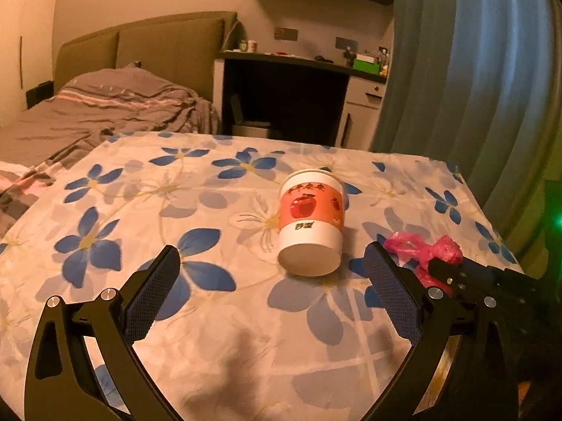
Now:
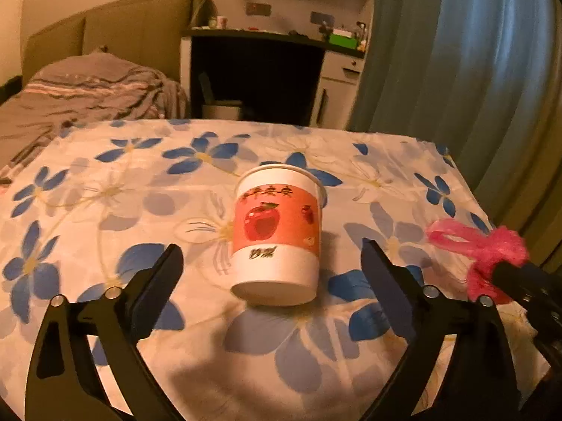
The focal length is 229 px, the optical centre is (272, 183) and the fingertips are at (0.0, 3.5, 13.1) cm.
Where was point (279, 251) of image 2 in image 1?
[316, 225]
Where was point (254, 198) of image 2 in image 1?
[298, 191]
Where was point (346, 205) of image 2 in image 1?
[364, 209]
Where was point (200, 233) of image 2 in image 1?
[249, 222]
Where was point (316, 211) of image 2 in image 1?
[341, 204]
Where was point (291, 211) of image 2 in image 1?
[324, 200]
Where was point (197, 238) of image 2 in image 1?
[246, 226]
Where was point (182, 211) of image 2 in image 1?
[233, 206]
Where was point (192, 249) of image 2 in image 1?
[242, 233]
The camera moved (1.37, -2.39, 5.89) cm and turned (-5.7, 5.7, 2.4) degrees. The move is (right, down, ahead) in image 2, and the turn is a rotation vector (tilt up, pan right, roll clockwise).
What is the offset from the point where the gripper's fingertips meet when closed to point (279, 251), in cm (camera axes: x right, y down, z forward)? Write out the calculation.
Same point in image 1: (316, 225)
Lens distortion: small
With the camera's turn undone = (316, 225) rotated by (5.7, -5.7, -2.4) degrees = (294, 200)
Shift in y = 200 − 251 = -51 px
Pixels from centre = 200 − 183 = 17 px
Depth = (focal length × move down − pixels from centre × move ahead) / shift = (229 × (-2.39) − 17 × 5.89) / (-51) = (-547.31 − 100.13) / (-51) = -647.44 / (-51) = 12.7 cm
Right of the camera = (x − centre x) × depth / focal length = (279 − 272) × 12.7 / 229 = 0.4 cm
Down from the camera = (y − centre y) × depth / focal length = (251 − 183) × 12.7 / 229 = 3.8 cm
From the fingertips = (right, down, depth) − fingertips = (0.4, 3.8, 12.7) − (0.0, 3.5, 13.1) = (0.4, 0.3, -0.4) cm
Between the fingers? yes
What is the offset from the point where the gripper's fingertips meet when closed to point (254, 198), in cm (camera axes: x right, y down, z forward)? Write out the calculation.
Same point in image 1: (298, 191)
Lens distortion: small
With the camera's turn undone = (298, 191) rotated by (5.7, -5.7, -2.4) degrees = (275, 168)
Shift in y = 168 − 198 = -30 px
Pixels from centre = 168 − 183 = -15 px
Depth = (focal length × move down − pixels from centre × move ahead) / shift = (229 × (-2.39) − (-15) × 5.89) / (-30) = (-547.31 − (-88.35)) / (-30) = -458.96 / (-30) = 15.3 cm
Right of the camera = (x − centre x) × depth / focal length = (254 − 272) × 15.3 / 229 = -1.2 cm
Down from the camera = (y − centre y) × depth / focal length = (198 − 183) × 15.3 / 229 = 1.0 cm
From the fingertips = (right, down, depth) − fingertips = (-1.2, 1.0, 15.3) − (0.0, 3.5, 13.1) = (-1.2, -2.5, 2.2) cm
Between the fingers? no
